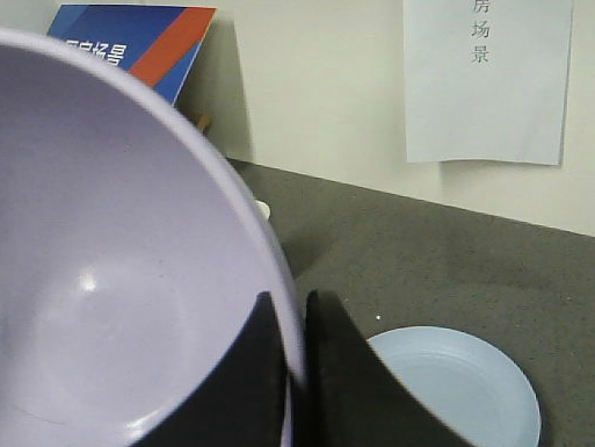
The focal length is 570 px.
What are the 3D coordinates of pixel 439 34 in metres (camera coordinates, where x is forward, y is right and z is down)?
(0.771, 0.194, -0.258)

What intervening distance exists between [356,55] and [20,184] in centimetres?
81.6

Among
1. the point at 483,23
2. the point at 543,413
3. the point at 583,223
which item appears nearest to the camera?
the point at 543,413

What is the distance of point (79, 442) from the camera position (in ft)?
0.58

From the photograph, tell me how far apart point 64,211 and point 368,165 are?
88.2 cm

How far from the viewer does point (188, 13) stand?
105.4 cm

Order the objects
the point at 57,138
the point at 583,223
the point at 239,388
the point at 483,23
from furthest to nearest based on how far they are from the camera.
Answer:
the point at 583,223 → the point at 483,23 → the point at 57,138 → the point at 239,388

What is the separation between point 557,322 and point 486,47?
0.36m

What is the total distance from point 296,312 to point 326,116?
0.95m

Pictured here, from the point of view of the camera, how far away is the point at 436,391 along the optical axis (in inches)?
25.09

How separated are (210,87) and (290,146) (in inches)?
8.75

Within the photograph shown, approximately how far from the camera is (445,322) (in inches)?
28.80

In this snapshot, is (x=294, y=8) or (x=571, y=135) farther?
(x=294, y=8)

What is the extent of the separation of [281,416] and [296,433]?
0.02 meters

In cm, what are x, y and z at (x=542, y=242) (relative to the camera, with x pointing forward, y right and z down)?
(83.3, 35.3, 2.6)

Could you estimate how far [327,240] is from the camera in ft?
3.09

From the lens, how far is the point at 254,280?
151 millimetres

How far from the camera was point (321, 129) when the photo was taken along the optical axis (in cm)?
105.5

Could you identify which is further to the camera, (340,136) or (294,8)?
(340,136)

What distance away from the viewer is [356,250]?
0.90 meters

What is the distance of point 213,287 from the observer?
163mm

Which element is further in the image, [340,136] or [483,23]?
[340,136]

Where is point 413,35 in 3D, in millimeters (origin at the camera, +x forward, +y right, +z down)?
(777, 160, -259)
